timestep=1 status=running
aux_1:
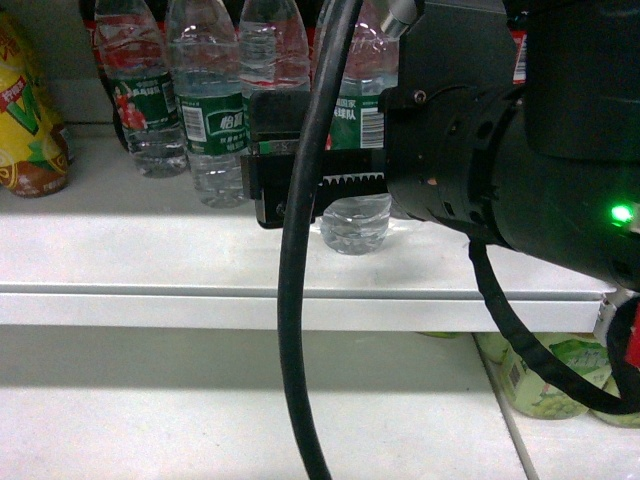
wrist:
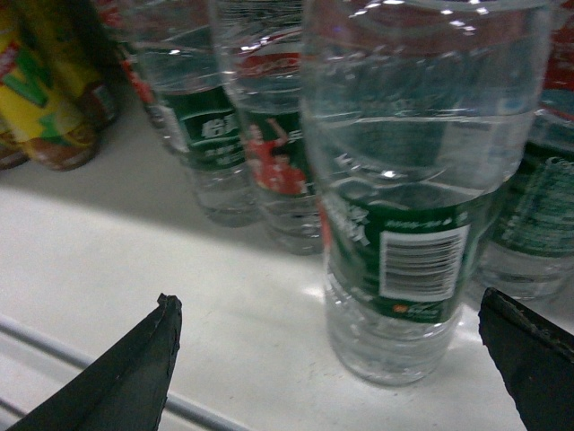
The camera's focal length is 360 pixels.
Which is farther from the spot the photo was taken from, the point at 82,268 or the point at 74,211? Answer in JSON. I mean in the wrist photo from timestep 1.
{"answer": "point at 74,211"}
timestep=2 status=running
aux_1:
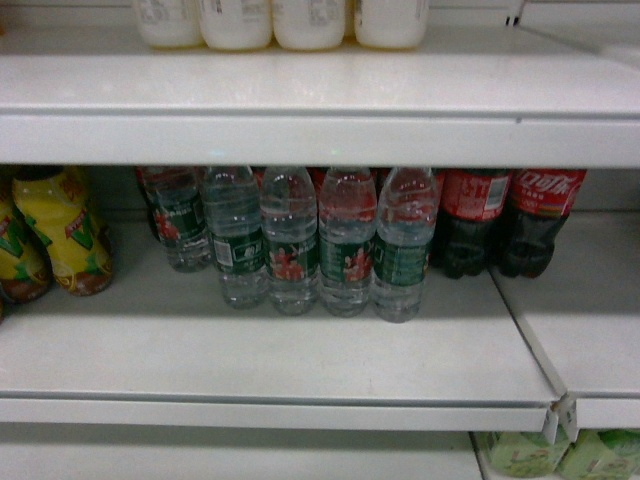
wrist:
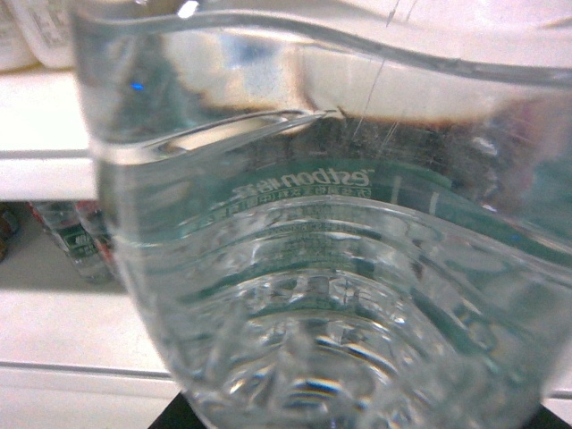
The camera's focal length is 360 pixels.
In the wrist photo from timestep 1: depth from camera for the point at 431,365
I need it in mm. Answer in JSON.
{"answer_mm": 174}
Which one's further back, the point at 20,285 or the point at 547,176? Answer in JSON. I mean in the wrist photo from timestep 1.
{"answer": "point at 20,285"}
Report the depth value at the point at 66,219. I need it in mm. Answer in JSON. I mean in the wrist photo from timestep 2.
{"answer_mm": 425}
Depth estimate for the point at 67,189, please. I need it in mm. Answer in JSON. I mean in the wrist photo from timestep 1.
{"answer_mm": 339}
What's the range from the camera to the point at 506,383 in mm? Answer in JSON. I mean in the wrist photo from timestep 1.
{"answer_mm": 91}
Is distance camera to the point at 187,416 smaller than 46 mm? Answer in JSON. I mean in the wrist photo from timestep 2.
{"answer": false}
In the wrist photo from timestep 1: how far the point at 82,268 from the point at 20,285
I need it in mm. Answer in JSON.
{"answer_mm": 46}
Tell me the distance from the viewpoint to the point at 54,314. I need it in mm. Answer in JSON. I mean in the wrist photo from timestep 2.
{"answer_mm": 457}
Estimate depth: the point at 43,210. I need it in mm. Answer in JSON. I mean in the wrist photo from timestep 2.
{"answer_mm": 416}
